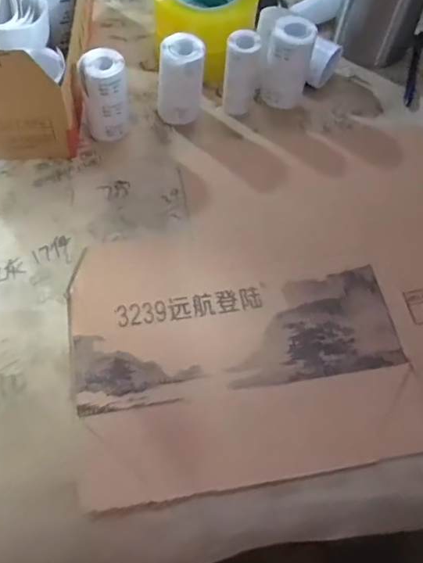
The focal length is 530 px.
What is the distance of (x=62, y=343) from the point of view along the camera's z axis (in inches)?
18.90

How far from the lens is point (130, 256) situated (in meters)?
0.52

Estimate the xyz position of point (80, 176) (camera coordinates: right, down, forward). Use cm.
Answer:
(-14.2, -11.5, 55.5)

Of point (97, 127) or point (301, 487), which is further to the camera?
point (97, 127)

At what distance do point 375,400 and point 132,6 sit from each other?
23.48 inches

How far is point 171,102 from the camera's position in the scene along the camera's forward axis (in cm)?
56.1

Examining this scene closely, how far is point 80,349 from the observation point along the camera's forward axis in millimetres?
481

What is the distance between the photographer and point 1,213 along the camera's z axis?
0.53 m

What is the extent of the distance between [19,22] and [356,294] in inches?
17.82

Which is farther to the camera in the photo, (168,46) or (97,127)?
(97,127)

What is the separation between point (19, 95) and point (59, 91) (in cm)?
3.9

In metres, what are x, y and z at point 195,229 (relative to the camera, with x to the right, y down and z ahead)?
(-0.018, -0.055, 0.539)

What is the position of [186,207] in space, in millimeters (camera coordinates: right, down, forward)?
(-27, -79, 547)

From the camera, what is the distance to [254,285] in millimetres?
527

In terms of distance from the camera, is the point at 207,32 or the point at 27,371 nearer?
the point at 27,371

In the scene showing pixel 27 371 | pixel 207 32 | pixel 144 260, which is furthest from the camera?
pixel 207 32

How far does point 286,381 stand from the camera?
0.49 m

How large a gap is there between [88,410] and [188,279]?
14.7 cm

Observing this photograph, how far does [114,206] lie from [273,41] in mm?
251

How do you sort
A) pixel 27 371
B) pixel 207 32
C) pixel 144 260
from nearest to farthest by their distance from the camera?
pixel 27 371
pixel 144 260
pixel 207 32

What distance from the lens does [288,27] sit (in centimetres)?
53.8

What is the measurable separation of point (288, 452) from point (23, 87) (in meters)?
0.40

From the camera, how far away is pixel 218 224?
54.5cm
